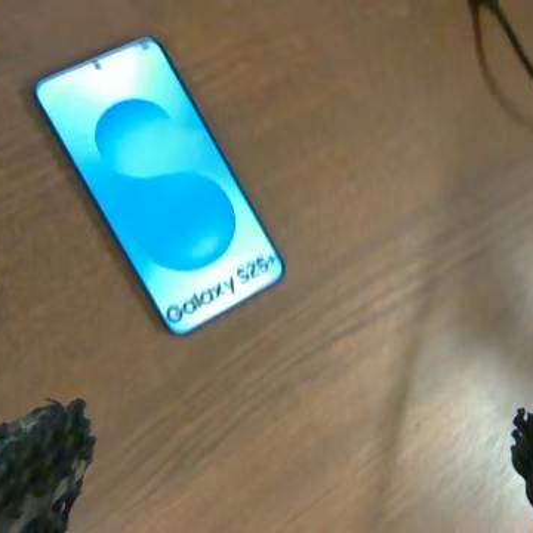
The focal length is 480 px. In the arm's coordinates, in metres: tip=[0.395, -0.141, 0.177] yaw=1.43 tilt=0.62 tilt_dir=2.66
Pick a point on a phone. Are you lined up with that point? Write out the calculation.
Phone: at (114, 101)
Where the gripper would land, going straight down: (233, 363)
Gap right in the image ≈ -0.071 m
Gap up in the image ≈ 0.144 m
Image right, in the arm's axes = (cos(yaw), sin(yaw)) = (cos(1.43), sin(1.43)) = (0.140, 0.990)
Image up, in the arm's axes = (-sin(yaw), cos(yaw)) = (-0.990, 0.140)
Move = gap right × image right + gap up × image up = -0.071 × (0.140, 0.990) + 0.144 × (-0.990, 0.140) = (-0.152, -0.050) m
New position = tip + move = (0.395, -0.141) + (-0.152, -0.050) = (0.243, -0.191) m
Length of the move = √((-0.152)² + (-0.050)²) = 0.160 m
Lined up (within 0.02 m)? 0.160 ≥ 0.02, so no
